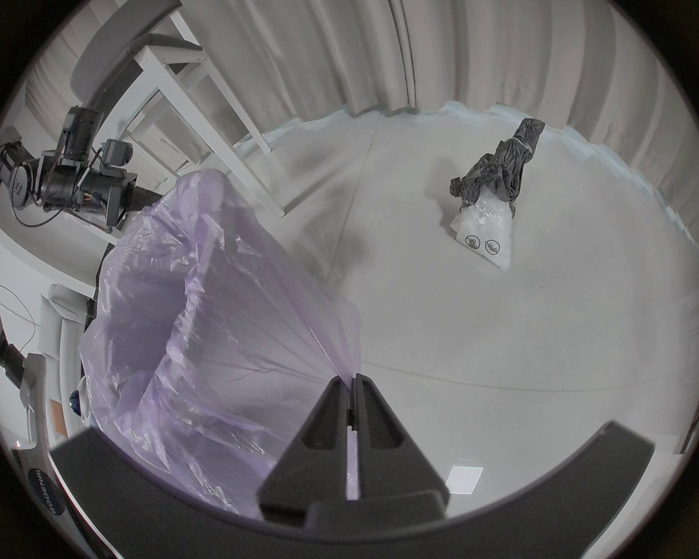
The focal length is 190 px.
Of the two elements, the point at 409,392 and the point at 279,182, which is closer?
the point at 409,392

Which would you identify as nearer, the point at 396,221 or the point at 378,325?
the point at 378,325

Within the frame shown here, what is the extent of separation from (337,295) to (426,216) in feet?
0.692

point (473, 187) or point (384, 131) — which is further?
point (384, 131)

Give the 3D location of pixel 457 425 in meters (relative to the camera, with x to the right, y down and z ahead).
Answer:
(0.145, 0.195, 0.192)

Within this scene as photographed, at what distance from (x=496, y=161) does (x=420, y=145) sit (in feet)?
1.014

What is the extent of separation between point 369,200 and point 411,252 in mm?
145

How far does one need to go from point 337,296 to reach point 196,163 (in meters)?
1.283

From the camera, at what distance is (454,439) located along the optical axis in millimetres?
186

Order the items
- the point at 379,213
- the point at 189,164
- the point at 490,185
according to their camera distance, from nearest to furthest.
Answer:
the point at 490,185 < the point at 379,213 < the point at 189,164

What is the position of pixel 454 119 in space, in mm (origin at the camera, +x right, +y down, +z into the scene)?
(306, -465, 399)

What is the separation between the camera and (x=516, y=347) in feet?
0.664

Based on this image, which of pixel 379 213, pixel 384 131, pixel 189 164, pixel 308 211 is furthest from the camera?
pixel 189 164

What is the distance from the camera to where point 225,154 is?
0.249 meters

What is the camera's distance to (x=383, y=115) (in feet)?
1.568

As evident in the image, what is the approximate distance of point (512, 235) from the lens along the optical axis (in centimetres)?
25.6

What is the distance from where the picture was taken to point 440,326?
0.248 metres

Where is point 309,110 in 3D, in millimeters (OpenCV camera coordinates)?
(-137, -597, 518)

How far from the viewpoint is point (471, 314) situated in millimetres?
239

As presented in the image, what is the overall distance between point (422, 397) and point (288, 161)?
0.661 m

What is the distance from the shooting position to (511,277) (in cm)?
23.6

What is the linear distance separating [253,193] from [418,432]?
496mm

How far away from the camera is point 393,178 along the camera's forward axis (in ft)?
1.204
